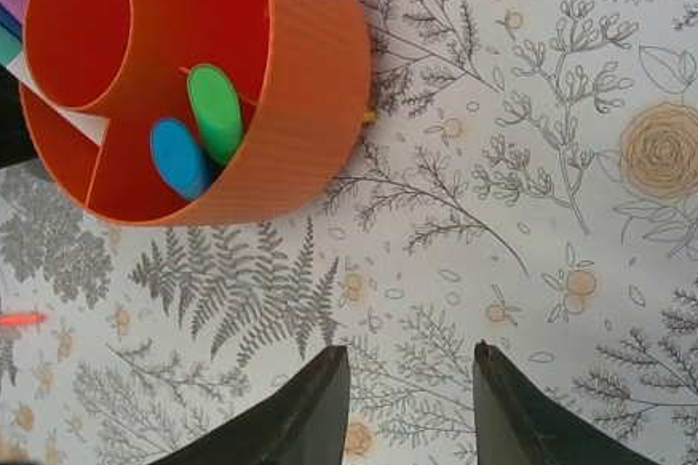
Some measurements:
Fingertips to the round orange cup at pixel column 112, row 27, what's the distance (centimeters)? Estimated at 21.6 centimeters.
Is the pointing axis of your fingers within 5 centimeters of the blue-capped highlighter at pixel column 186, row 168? No.
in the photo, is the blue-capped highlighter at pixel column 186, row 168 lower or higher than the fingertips The blue-capped highlighter at pixel column 186, row 168 is higher in the photo.
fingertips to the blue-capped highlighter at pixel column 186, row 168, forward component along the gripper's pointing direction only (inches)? Close to 3.6 inches.
